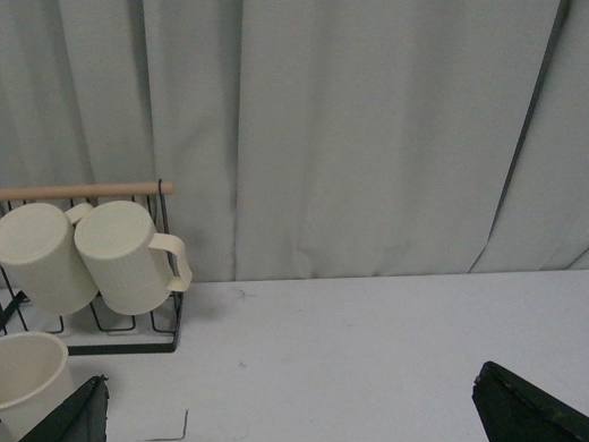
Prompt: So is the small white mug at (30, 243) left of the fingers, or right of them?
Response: left

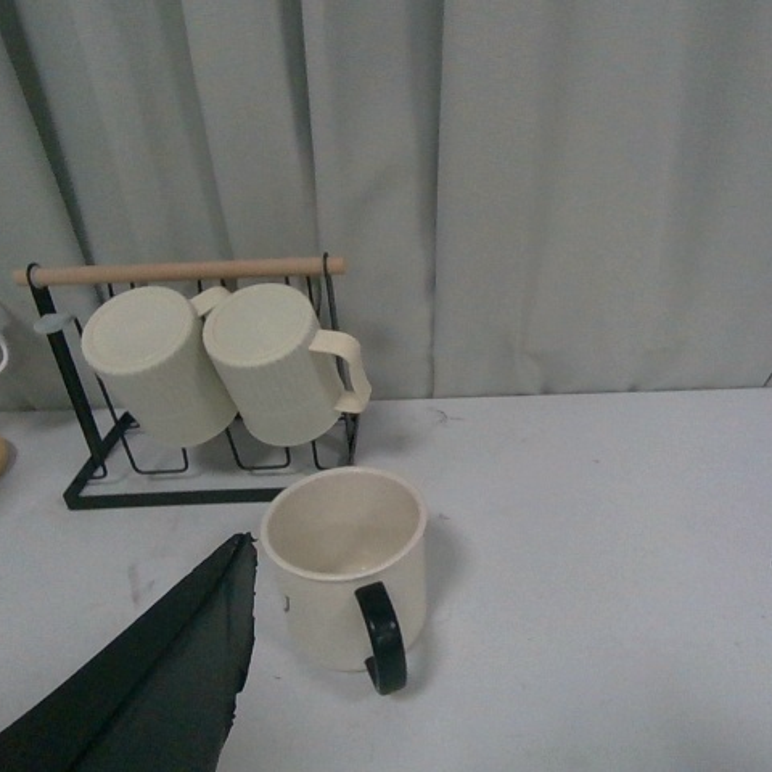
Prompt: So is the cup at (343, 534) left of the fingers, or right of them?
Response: left

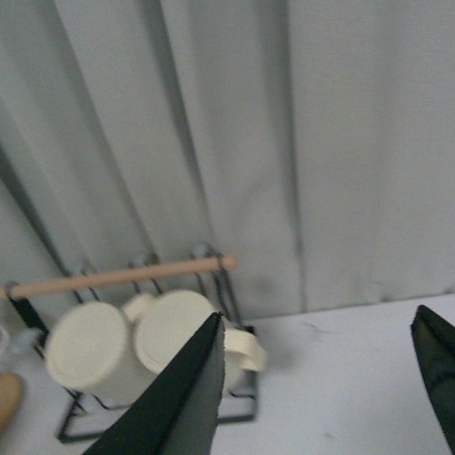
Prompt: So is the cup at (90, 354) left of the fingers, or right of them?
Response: left

